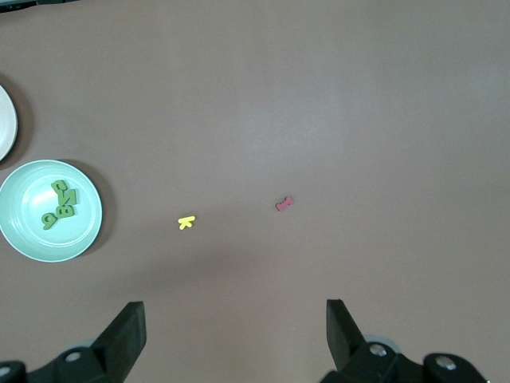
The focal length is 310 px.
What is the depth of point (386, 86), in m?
0.611
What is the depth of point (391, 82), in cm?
61.0
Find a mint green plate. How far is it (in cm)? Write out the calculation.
Position in the image: (29, 197)
Opposite edges: (50, 262), (51, 160)
Span in the image = sqrt((51 - 50)^2 + (262 - 160)^2) = 102 px
True span ≈ 19.7 cm
Depth = focal length * true span / span in the image = 310 * 19.7 / 102 = 59.9 cm
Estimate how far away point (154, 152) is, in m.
0.607
